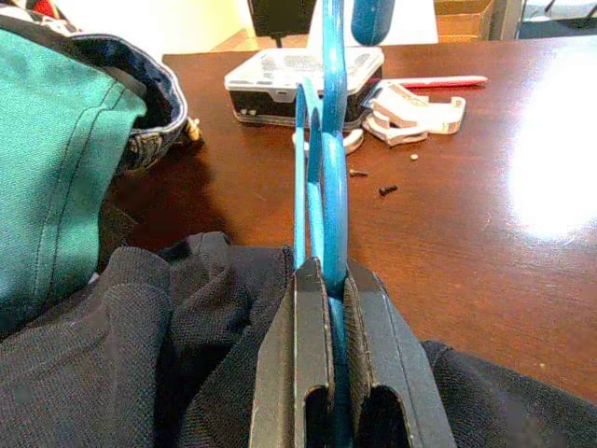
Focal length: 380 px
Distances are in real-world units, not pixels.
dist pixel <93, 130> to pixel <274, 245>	0.138 m
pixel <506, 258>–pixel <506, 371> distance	0.092 m
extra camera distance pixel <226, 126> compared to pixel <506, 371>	0.290 m
